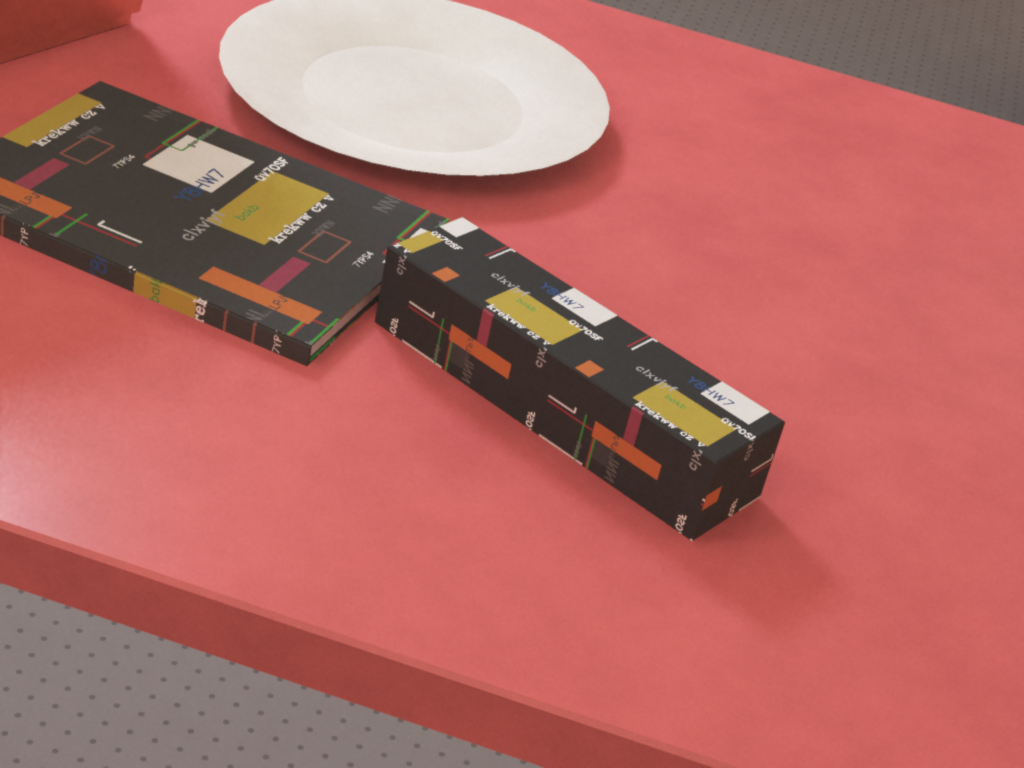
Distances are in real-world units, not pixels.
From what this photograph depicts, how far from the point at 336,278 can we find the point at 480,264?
6.9 cm

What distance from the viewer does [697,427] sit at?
72.1 centimetres

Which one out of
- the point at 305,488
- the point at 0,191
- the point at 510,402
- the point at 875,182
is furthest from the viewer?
the point at 875,182

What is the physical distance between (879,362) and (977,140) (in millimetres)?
276

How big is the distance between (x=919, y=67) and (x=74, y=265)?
269.5 centimetres

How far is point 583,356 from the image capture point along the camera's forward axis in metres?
0.747

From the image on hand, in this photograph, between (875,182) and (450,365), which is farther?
(875,182)

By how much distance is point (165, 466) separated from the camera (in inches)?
27.80

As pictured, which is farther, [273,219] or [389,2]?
[389,2]

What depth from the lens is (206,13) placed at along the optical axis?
3.383 feet

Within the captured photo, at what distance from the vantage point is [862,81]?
1122 millimetres

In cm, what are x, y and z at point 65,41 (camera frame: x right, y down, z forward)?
(-23.2, -17.8, 96.7)

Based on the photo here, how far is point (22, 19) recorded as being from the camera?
3.041ft

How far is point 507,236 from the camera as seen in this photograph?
2.932 ft

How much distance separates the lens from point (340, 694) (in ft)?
2.173

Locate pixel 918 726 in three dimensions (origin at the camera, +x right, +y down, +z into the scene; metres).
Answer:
(0.146, 0.123, 0.666)

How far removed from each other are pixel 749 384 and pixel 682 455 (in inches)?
4.80
